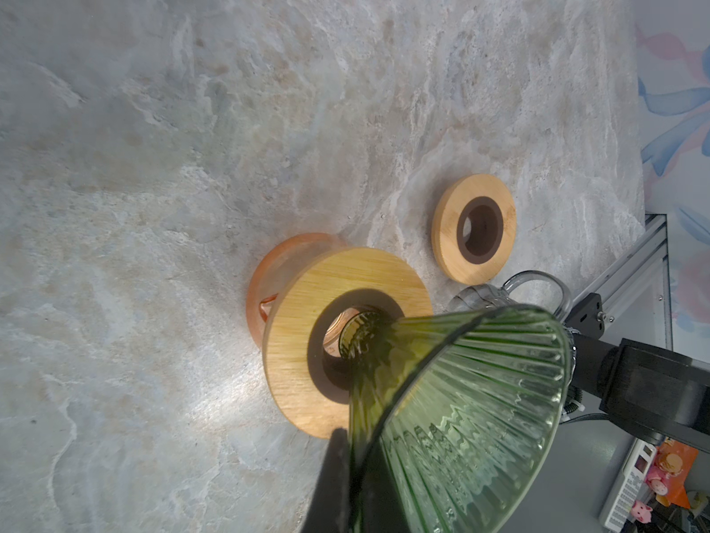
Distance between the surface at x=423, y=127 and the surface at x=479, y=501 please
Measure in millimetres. 260 millimetres
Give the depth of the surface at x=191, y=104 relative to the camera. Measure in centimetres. 19.9 centimetres
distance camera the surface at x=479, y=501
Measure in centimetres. 12.1 centimetres
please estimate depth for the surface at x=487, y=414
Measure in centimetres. 13.2 centimetres
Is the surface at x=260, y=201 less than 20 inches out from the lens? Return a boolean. True
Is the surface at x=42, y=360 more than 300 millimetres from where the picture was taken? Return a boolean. False
